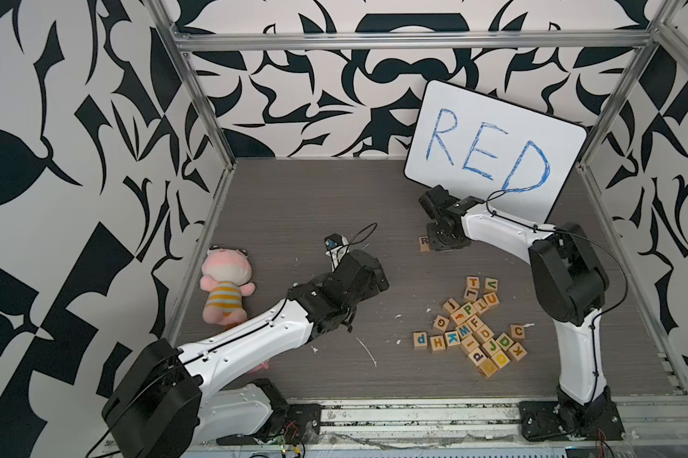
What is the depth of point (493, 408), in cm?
78.6
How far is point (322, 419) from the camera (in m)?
0.769
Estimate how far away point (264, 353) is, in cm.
51.2
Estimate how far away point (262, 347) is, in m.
0.501
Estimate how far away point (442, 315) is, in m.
0.888
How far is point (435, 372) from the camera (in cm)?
82.6
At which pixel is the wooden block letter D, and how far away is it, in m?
(504, 341), 0.836 m
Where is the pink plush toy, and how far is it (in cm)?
(227, 272), 89.3 cm
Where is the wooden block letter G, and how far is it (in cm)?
(440, 324), 85.9 cm
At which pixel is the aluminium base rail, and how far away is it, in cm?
(345, 425), 76.7 cm
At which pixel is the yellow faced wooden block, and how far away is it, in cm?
(487, 366), 80.4 cm
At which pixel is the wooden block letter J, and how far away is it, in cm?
(492, 346), 83.1 cm
